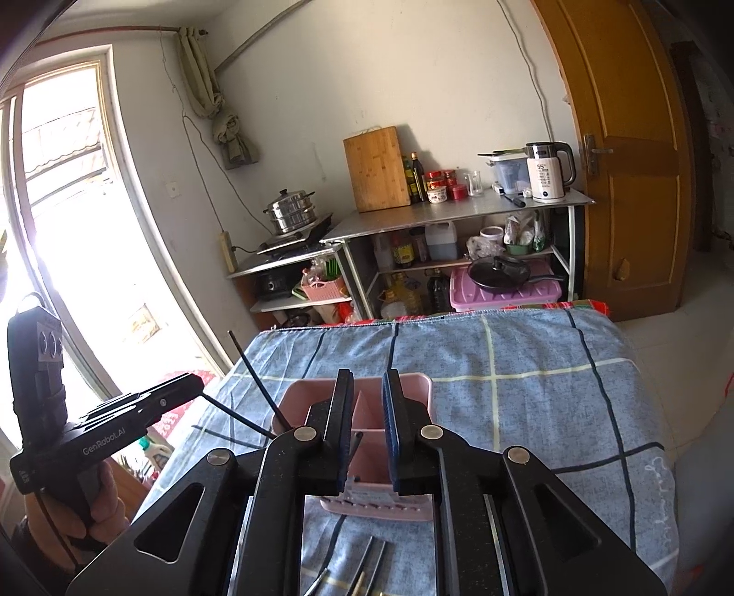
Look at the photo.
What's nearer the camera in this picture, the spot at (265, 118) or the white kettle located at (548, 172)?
The white kettle located at (548, 172).

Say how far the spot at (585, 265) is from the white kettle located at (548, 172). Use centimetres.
52.2 cm.

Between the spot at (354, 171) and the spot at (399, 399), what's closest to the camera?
The spot at (399, 399).

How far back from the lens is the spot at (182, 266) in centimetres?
121.9 cm.

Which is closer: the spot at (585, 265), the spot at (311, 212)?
The spot at (585, 265).

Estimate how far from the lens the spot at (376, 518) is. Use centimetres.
25.0 cm.

